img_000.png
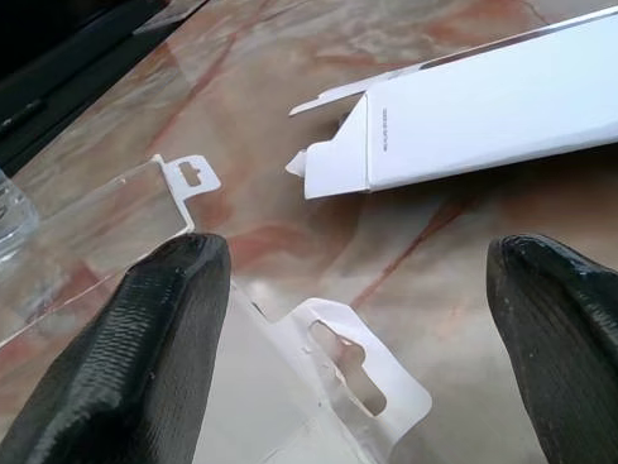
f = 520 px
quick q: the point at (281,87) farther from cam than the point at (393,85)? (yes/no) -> Yes
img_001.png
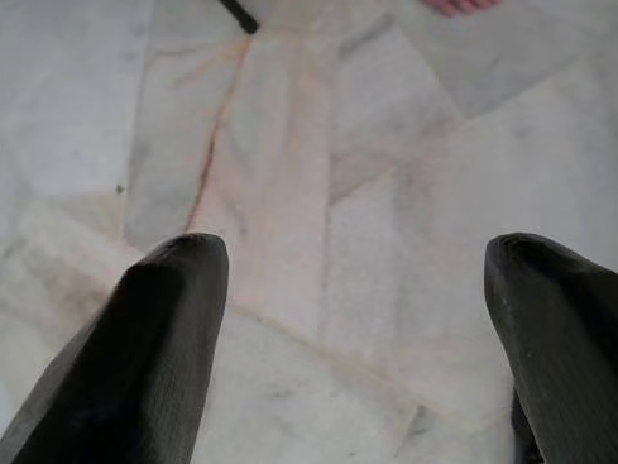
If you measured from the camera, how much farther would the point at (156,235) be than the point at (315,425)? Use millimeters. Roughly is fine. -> 115 millimeters
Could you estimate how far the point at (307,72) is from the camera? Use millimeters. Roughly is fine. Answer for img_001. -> 741 millimeters
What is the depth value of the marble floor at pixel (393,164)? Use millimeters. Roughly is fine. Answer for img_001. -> 676 millimeters
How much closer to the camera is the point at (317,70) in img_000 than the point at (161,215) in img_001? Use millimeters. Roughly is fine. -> 402 millimeters
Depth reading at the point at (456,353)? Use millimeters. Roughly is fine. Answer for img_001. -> 611 millimeters
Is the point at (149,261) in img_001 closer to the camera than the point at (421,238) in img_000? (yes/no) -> Yes
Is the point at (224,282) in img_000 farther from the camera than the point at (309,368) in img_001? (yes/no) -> No
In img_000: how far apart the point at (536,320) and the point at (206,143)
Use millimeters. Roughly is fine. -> 279 millimeters
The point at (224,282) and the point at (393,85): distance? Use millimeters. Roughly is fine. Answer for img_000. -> 141 millimeters
